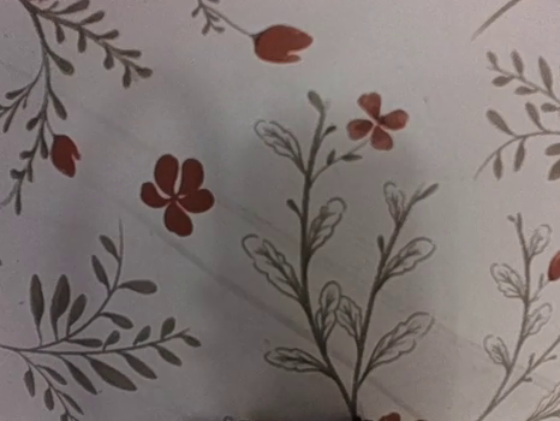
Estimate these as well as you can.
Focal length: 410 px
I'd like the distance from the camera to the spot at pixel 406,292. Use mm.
86mm
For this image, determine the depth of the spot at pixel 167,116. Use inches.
3.4in
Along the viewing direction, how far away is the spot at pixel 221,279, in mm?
89mm
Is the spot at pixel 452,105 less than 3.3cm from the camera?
No
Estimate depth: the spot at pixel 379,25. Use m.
0.080m
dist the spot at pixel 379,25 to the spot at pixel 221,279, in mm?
65mm
